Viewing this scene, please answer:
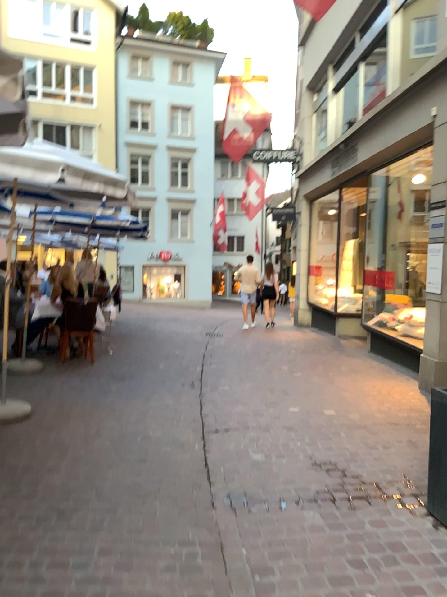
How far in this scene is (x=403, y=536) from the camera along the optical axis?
2551 mm

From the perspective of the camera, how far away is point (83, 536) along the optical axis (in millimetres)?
2473

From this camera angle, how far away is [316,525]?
266 cm

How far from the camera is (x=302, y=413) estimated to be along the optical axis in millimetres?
4613

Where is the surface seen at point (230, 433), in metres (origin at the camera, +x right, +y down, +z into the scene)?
(0.07, 1.16, 4.08)

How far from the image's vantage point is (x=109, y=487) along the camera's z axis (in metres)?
3.02

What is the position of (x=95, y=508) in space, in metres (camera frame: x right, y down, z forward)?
(-0.70, 1.20, 2.76)

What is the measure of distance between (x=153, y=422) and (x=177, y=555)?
1997 millimetres

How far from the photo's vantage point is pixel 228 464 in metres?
3.47

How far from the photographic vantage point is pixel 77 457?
11.3 ft

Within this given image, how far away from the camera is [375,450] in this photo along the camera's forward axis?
145 inches

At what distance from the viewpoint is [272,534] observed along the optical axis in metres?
2.57

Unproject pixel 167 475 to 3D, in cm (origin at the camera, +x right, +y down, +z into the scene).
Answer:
(-36, 120, 325)

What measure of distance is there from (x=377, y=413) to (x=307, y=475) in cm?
156
